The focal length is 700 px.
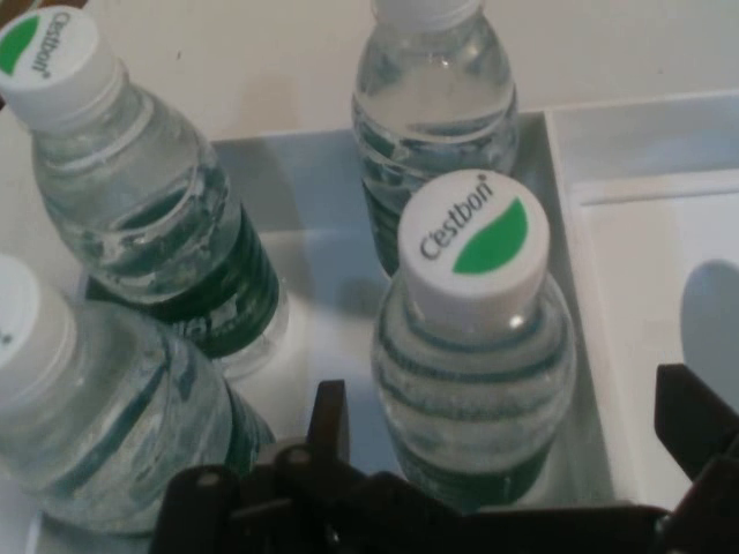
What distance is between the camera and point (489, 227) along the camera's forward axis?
152mm

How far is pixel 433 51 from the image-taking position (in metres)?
0.214

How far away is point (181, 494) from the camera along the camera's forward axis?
0.373ft

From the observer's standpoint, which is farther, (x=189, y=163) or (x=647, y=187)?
(x=647, y=187)

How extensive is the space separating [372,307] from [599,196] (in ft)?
0.389

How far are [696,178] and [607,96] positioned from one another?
12.9cm

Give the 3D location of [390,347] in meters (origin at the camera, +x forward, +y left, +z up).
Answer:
(0.183, -0.005, -0.019)

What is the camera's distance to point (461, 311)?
15.2cm

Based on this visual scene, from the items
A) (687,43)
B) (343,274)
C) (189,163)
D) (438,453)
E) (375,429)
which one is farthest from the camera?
(687,43)

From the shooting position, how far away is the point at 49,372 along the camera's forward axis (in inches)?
5.72

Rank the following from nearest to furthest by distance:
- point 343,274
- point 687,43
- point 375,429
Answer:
point 375,429, point 343,274, point 687,43

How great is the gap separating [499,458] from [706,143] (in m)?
0.207

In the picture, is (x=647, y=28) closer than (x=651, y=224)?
No

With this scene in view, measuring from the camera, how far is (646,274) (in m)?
0.266

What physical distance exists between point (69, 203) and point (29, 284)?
73 millimetres

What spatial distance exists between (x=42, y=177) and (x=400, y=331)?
11.9 centimetres

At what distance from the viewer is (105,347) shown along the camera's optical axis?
0.165 m

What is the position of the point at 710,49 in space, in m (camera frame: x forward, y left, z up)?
(0.411, -0.198, 0.133)

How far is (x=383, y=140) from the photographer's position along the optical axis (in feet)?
0.779

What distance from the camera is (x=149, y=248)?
0.746 ft

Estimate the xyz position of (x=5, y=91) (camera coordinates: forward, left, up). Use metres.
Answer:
(0.181, 0.094, 0.047)

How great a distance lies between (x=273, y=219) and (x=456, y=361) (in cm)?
21.0

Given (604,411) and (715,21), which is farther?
(715,21)
